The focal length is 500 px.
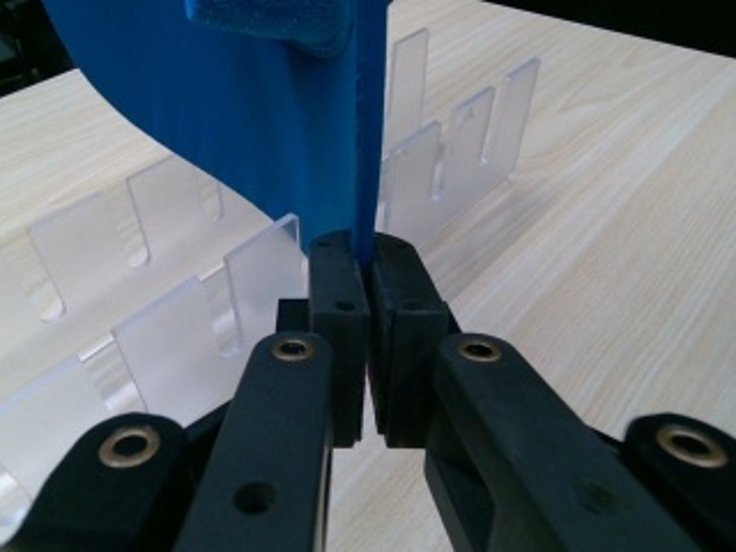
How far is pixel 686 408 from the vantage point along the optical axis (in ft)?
0.629

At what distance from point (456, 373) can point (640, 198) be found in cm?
24.7

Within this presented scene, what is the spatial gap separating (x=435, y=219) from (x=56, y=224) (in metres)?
0.163

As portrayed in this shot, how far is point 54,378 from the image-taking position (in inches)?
4.72

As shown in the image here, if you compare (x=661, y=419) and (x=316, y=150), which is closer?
(x=661, y=419)

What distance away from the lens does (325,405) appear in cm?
6.3

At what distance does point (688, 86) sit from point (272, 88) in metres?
0.338

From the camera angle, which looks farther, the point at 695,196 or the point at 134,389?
the point at 695,196

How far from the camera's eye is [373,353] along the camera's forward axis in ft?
0.303

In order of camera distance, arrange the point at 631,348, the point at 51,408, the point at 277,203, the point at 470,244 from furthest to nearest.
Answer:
the point at 470,244 → the point at 631,348 → the point at 277,203 → the point at 51,408

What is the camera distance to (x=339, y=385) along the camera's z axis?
0.082 meters

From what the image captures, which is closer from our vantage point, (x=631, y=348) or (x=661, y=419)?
(x=661, y=419)

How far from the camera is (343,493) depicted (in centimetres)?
16.7

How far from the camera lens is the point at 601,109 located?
34.1 cm

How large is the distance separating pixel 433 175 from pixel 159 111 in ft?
0.378

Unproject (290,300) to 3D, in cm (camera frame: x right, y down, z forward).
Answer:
(-1.6, 0.5, 10.0)

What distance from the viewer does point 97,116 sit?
13.41 inches

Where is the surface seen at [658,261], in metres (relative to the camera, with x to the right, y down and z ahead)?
(0.135, -0.007, 0.244)

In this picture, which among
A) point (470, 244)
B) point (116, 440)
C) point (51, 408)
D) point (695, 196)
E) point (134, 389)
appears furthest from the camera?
point (695, 196)

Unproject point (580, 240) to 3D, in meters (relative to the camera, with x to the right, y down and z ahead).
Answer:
(0.103, -0.017, 0.252)

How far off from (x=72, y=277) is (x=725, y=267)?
281 mm

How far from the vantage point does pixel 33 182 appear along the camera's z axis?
286 millimetres

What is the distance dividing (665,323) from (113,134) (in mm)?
336
